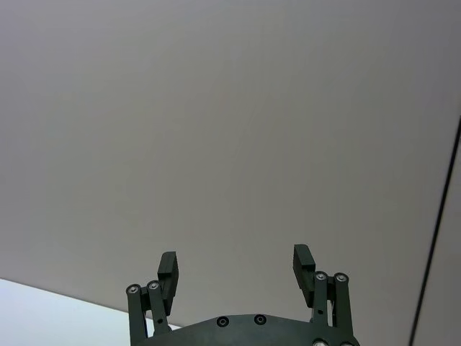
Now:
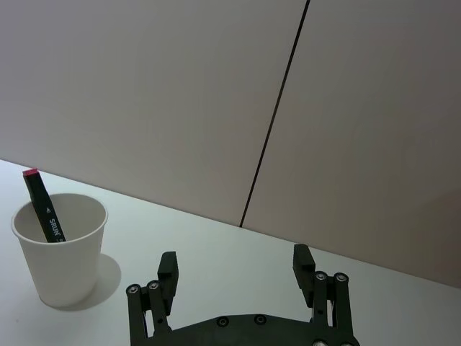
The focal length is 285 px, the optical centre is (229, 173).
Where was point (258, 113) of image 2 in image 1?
[444, 229]
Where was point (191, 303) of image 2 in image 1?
out of view
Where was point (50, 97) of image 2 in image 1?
[144, 232]
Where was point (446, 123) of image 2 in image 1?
out of view
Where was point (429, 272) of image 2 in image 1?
out of view
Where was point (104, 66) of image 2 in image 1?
[212, 189]
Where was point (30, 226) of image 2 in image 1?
out of view
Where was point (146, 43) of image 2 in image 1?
[266, 155]
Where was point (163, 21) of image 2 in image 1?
[289, 125]
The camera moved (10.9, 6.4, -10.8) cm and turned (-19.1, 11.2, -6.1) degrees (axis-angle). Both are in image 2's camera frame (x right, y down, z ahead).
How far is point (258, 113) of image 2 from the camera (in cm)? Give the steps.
Same point in image 1: (444, 229)
Lens distortion: small
Corrected for the turn = (444, 229) rotated by (19.1, -11.2, 6.1) degrees = (363, 149)
Parallax in x = 363 - 258 = 105 px
Pixels from centre = 363 - 229 = 134 px
Depth = (focal length * move right - pixels from centre * move ahead) / parallax = (285 * 10.9 - 134 * (-10.8)) / 105 = (3106.5 - (-1447.2)) / 105 = 4553.7 / 105 = 43.4 cm
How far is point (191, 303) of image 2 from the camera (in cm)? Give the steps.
Same point in image 1: out of view, so can't triangulate
Depth ~ 37.0 cm
